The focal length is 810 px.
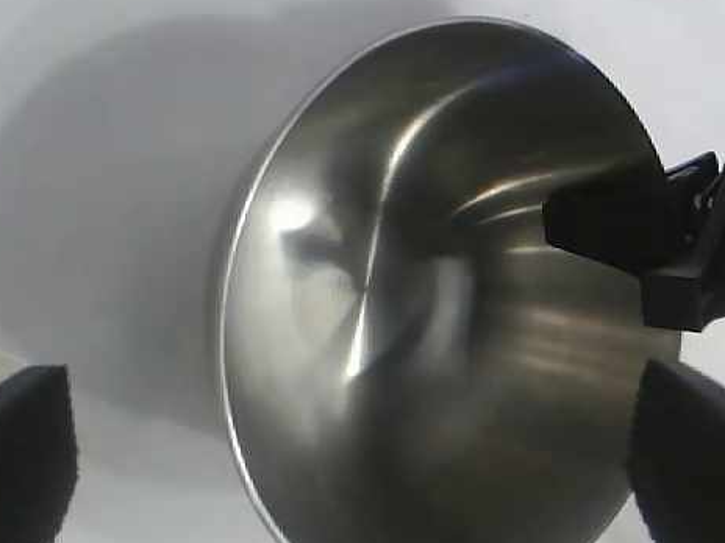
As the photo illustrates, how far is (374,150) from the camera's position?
33.5 cm

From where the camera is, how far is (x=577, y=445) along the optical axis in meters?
0.324

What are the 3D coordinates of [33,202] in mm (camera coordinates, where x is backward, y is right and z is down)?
(-314, -128, -27)

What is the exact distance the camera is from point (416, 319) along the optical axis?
1.184 feet

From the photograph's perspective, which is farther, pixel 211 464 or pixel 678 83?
pixel 678 83

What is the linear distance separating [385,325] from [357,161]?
7.5cm

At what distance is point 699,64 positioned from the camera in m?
0.479

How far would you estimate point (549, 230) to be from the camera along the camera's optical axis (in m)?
0.342

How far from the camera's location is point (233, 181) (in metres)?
0.353

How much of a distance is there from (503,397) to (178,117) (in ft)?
0.597

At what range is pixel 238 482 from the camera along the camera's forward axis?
35.9cm

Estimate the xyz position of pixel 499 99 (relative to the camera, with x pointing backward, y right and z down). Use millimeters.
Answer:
(-314, 54, -68)

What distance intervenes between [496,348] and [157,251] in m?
0.151

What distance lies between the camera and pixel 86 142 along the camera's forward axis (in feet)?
1.061

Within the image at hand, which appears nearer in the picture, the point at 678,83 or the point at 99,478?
the point at 99,478

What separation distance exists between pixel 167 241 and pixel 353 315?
8.6 cm

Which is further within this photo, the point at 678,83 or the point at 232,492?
the point at 678,83

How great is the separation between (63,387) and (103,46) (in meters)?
0.239

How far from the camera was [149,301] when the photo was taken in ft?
1.111

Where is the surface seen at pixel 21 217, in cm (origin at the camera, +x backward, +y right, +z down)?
(-31.2, -13.2, -2.1)

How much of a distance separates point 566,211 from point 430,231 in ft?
0.195
